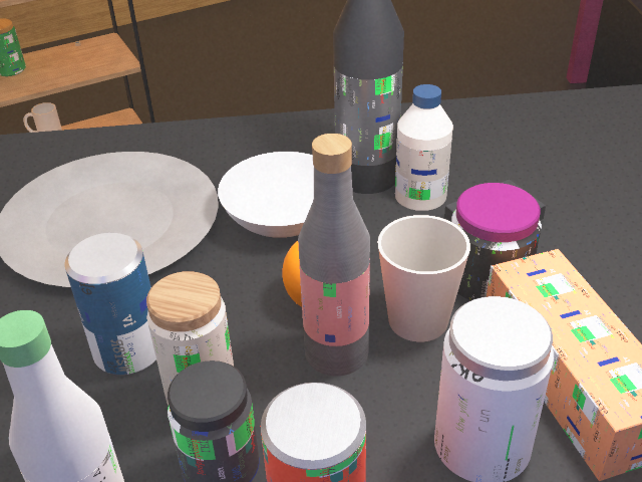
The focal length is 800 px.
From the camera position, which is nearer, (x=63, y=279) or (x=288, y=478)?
(x=288, y=478)

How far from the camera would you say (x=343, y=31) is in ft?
2.723

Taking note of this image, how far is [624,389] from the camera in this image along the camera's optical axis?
62.5cm

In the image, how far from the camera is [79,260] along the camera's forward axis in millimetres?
675

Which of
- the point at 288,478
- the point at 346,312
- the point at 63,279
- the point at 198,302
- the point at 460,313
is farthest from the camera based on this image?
the point at 63,279

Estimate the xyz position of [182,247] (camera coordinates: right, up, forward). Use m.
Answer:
(-0.149, -0.007, 0.854)

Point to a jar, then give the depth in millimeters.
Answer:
[492,388], 559 millimeters

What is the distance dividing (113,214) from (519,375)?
1.767 feet

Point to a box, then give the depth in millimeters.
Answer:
(583,360), 648 millimeters

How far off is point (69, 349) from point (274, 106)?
2007mm

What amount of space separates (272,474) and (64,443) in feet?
0.476

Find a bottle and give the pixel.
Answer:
[423,152]

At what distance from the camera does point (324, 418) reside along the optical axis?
1.823 feet

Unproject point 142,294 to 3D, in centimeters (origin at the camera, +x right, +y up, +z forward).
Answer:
(-15.5, -4.7, 69.3)

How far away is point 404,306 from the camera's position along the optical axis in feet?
2.380

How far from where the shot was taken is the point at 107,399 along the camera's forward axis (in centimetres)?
71.5

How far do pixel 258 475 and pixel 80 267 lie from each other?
0.227m

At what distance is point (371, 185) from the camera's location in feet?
3.062

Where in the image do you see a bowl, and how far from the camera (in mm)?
[270, 193], 935 mm

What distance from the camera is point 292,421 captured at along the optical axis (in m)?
0.555

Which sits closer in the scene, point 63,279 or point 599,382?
point 599,382
